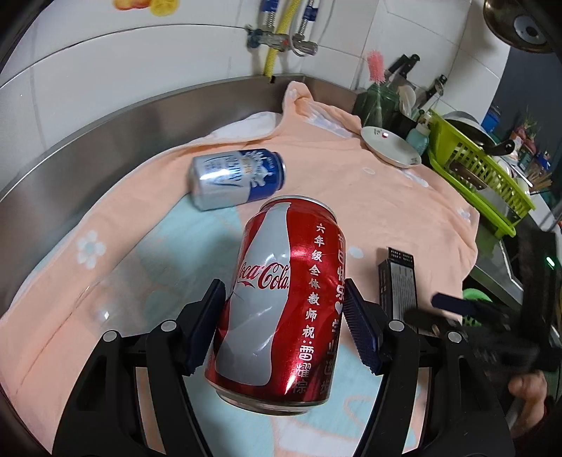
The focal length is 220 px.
Could you work out the distance between the point at (288, 299) and the red cola can seen at (281, 299) in millimeters? Just the number.
=> 3
depth from camera for the red cola can seen at (281, 299)
Measure in millimeters. Just the number.
=> 86
how far apart the point at (333, 247) and the point at (338, 362)
Measure in millimeters. Just the number.
=> 133
